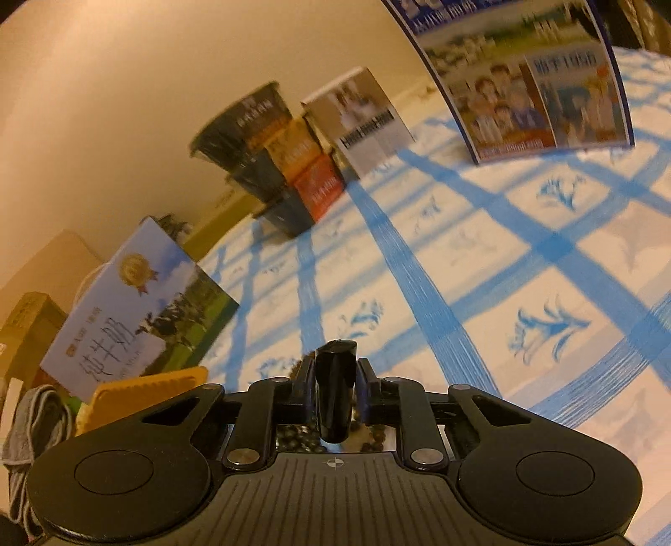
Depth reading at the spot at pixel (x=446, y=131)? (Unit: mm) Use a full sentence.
The camera is separated from the spot at pixel (x=446, y=131) by 510 millimeters.
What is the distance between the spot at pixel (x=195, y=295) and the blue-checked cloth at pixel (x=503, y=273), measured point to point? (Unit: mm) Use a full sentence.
From the spot at pixel (x=195, y=295) to the blue-checked cloth at pixel (x=503, y=273) it is 405 millimeters.
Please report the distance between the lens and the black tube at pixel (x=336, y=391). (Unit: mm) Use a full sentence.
The distance from the camera to the black tube at pixel (x=336, y=391) is 123 millimeters.
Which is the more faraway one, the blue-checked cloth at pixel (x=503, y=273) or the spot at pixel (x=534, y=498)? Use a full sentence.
Comparing the spot at pixel (x=534, y=498) and the blue-checked cloth at pixel (x=503, y=273), the more distant object is the blue-checked cloth at pixel (x=503, y=273).
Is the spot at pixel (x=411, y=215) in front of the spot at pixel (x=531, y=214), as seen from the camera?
No
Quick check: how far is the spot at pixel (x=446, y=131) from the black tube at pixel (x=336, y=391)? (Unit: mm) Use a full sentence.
The spot at pixel (x=446, y=131) and the black tube at pixel (x=336, y=391) sit about 557 millimeters from each other.
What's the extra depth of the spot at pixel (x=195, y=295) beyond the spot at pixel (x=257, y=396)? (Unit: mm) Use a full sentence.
The depth of the spot at pixel (x=195, y=295) minus the depth of the spot at pixel (x=257, y=396) comes out to 354 millimeters.
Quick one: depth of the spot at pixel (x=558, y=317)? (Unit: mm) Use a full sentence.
The spot at pixel (x=558, y=317) lies at roughly 171 millimeters from the camera.
